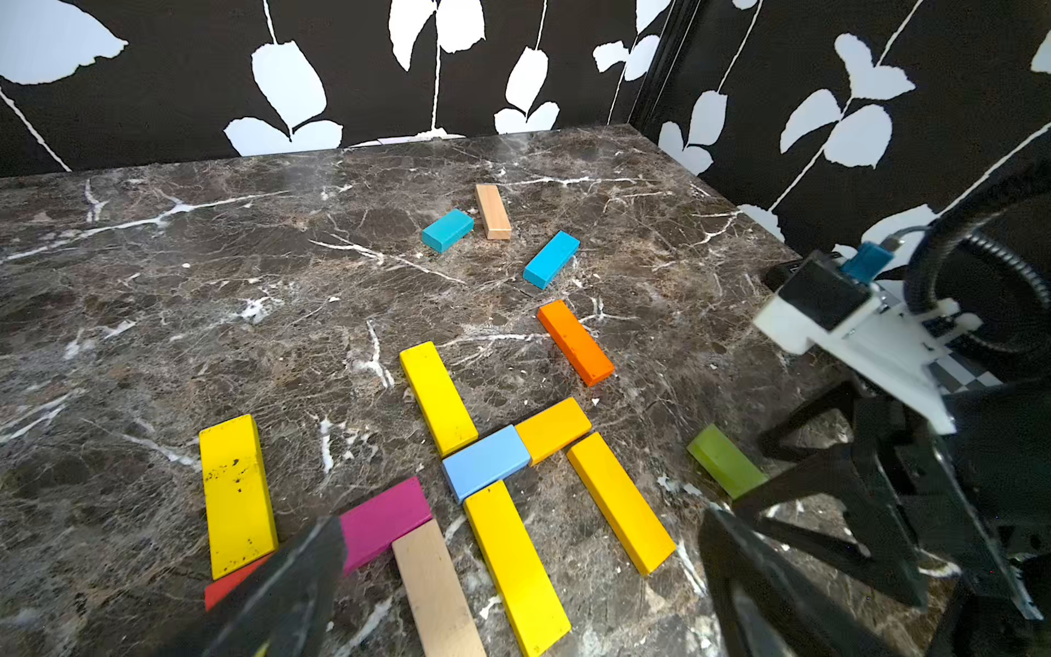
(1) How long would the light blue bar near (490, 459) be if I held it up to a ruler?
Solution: approx. 60 millimeters
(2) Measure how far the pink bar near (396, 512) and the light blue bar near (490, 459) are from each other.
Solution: approx. 70 millimeters
